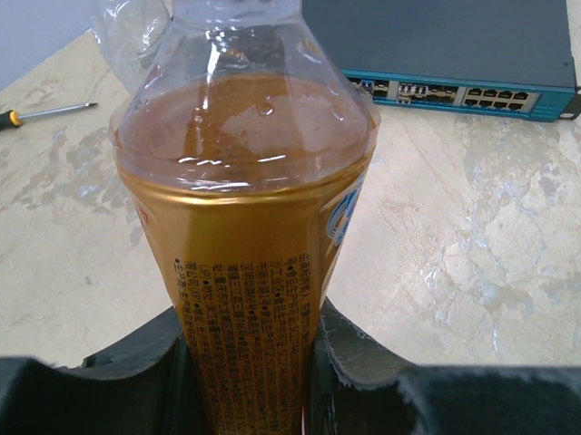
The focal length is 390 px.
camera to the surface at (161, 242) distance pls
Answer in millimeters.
Depth: 77 mm.
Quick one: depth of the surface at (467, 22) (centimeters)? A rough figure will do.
It's about 42 cm away.
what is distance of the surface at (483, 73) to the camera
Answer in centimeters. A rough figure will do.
Maybe 39 cm.
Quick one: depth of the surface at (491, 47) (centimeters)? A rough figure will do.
Somewhere near 40 cm.
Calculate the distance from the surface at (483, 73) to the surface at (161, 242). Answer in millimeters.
That's roughly 404 mm.
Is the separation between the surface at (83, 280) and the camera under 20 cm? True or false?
False
